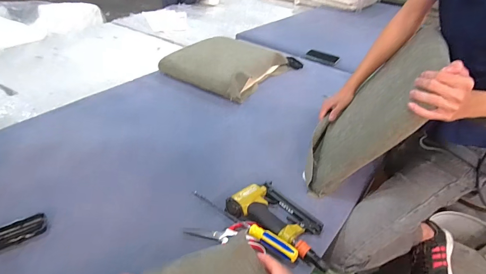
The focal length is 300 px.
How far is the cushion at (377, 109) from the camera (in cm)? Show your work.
Edges: (305, 183), (448, 50)
Actual span ≈ 49.1 cm
Apparent span = sqrt((448 - 305)^2 + (183 - 50)^2) = 195 px
Distance = focal length * actual span / apparent span = 300 * 49.1 / 195 = 75.5 cm
